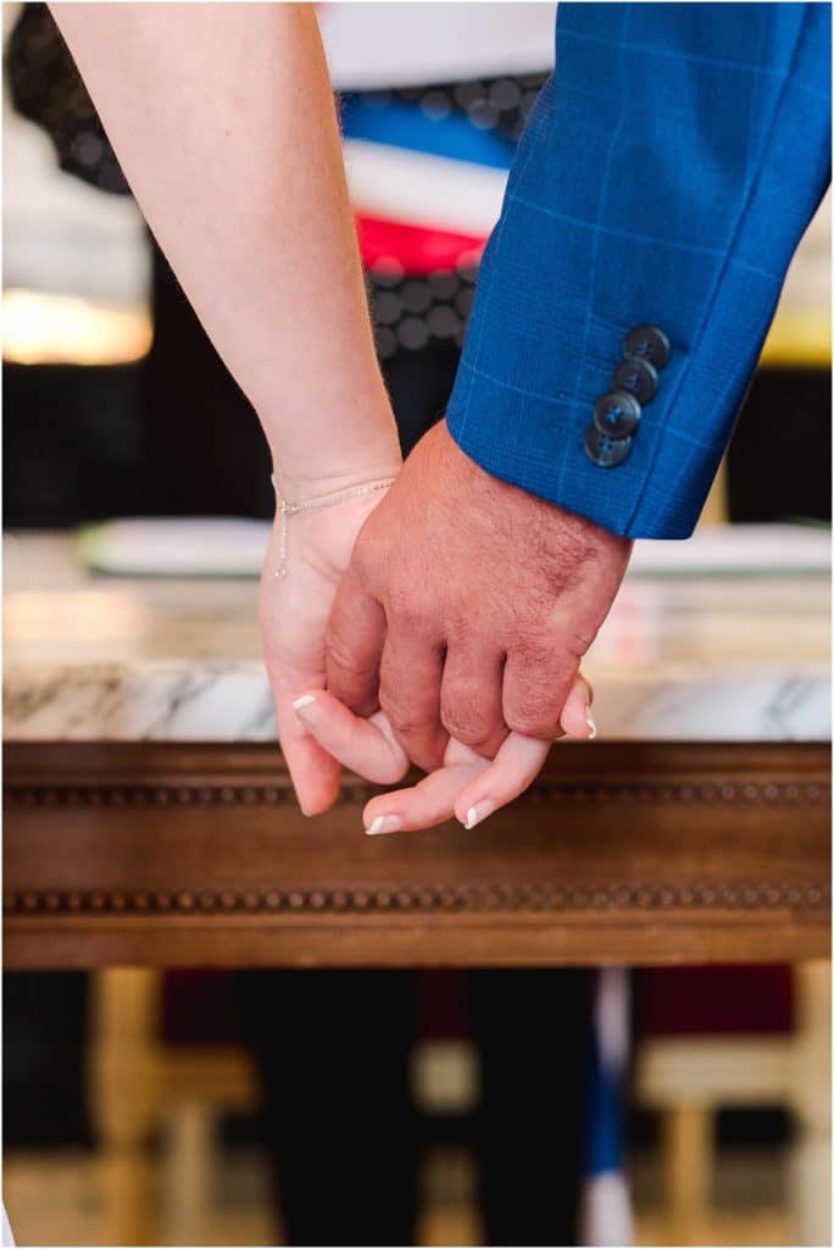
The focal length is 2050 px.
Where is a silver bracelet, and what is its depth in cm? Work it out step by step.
Location: (311, 508)
Opposite edges: (278, 538), (394, 477)
Size in pixels = √((394 - 278)² + (538 - 477)²) = 131 px
Physical size ≈ 5.8 cm
Distance = focal length · physical size / size in pixels = 2050 · 5.8 / 131 = 90.8 cm
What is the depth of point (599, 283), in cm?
78.6
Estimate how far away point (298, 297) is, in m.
0.846
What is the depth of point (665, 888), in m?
1.037
